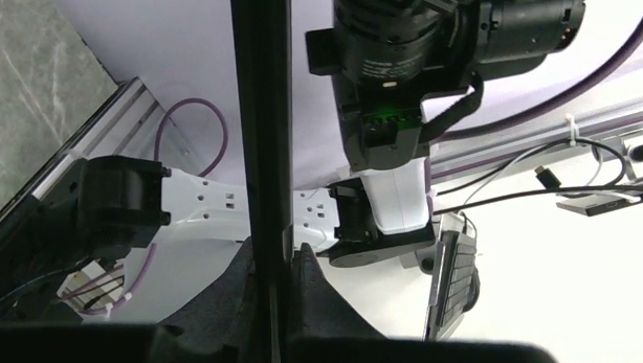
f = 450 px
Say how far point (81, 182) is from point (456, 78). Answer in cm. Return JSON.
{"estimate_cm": 32.8}
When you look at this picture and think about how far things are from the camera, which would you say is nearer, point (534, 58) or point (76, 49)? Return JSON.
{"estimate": "point (534, 58)"}
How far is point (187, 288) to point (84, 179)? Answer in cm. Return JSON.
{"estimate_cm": 28.3}
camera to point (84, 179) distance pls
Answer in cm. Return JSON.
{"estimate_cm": 39.4}
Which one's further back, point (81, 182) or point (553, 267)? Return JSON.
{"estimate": "point (553, 267)"}
